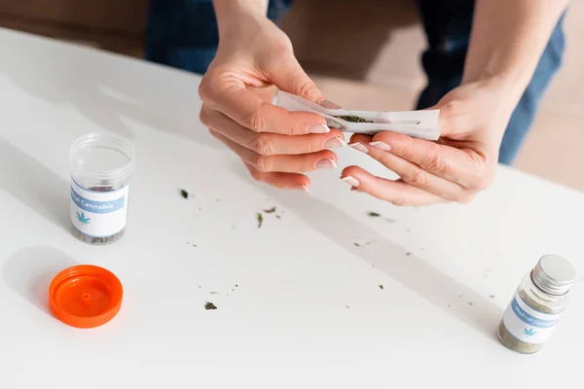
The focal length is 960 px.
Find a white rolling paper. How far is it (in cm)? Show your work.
Pixel: (368, 118)
Edges: (273, 102), (438, 129)
Apparent span = √((438 - 273)² + (129 - 102)²) = 167 px
Physical span ≈ 10.7 cm
Depth = focal length × physical span / apparent span = 960 × 10.7 / 167 = 61.5 cm
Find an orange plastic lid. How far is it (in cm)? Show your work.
Pixel: (85, 296)
Edges: (49, 298), (123, 294)
Apparent span = √((123 - 49)² + (298 - 294)²) = 74 px
Physical span ≈ 4.5 cm
Depth = focal length × physical span / apparent span = 960 × 4.5 / 74 = 58.4 cm
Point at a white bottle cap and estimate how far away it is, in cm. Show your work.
Pixel: (554, 274)
Edges: (534, 267), (572, 281)
Apparent span = √((572 - 534)² + (281 - 267)²) = 40 px
Physical span ≈ 2.4 cm
Depth = focal length × physical span / apparent span = 960 × 2.4 / 40 = 57.6 cm
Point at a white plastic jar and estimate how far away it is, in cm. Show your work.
Pixel: (100, 187)
Edges: (96, 244), (103, 133)
Apparent span = √((103 - 96)² + (244 - 133)²) = 111 px
Physical span ≈ 7.0 cm
Depth = focal length × physical span / apparent span = 960 × 7.0 / 111 = 60.5 cm
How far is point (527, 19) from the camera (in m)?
0.731
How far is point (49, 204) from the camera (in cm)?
64.2
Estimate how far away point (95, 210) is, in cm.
60.2
